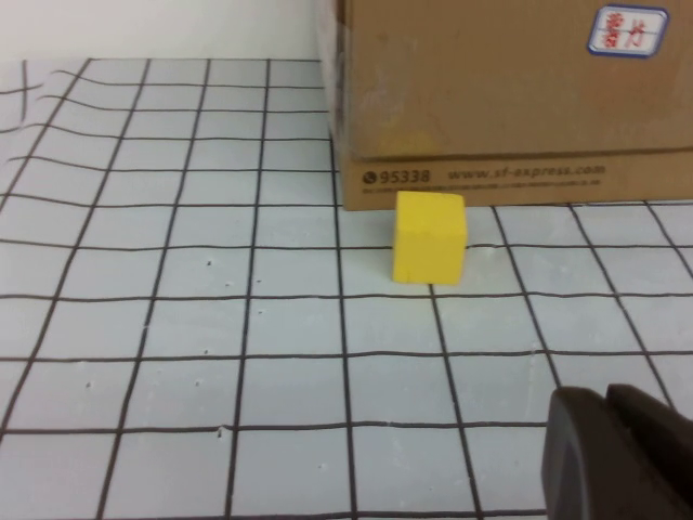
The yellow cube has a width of 1.5 inches.
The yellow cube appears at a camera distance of 13.2 inches.
